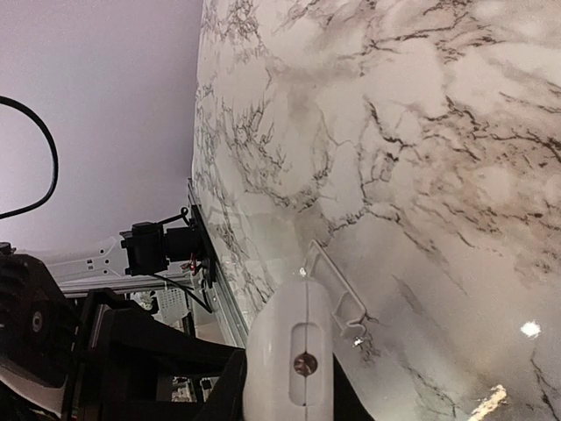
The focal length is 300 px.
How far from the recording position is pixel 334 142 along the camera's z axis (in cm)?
14.7

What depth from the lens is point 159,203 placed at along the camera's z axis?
27.86 inches

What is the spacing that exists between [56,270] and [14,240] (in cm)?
42.2

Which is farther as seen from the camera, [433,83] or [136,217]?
[136,217]

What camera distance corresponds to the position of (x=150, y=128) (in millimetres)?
618

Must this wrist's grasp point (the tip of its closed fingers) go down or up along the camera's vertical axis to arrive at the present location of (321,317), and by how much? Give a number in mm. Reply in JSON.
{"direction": "up", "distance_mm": 26}

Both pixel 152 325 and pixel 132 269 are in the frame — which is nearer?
pixel 152 325

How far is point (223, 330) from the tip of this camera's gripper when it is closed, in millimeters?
370

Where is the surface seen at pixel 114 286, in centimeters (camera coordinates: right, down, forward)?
(-44.0, 21.6, 73.9)

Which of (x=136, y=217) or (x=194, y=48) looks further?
(x=136, y=217)

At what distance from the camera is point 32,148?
0.53m

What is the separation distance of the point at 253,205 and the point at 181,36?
49.5 centimetres

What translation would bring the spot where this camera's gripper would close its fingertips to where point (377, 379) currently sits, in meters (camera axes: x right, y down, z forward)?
(0.047, 0.030, 0.028)

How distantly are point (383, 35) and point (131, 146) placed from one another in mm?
636

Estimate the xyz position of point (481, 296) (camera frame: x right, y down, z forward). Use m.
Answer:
(0.064, 0.027, 0.075)

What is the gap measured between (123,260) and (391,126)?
0.46 m

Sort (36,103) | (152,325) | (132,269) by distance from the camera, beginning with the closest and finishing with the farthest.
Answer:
(152,325), (132,269), (36,103)

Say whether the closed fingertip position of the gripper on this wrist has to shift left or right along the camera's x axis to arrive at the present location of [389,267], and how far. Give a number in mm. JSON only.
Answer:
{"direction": "right", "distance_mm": 45}

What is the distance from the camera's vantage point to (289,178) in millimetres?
198

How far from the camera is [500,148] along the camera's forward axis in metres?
0.07

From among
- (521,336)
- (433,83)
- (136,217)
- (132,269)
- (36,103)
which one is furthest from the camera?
(136,217)

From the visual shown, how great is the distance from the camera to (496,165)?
0.07 metres

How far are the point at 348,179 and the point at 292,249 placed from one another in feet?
0.26

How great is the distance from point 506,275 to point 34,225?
863 mm

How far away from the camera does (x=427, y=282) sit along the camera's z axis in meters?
0.10

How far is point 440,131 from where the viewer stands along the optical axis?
0.287ft

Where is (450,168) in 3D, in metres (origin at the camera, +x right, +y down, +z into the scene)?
(0.057, -0.013, 0.086)
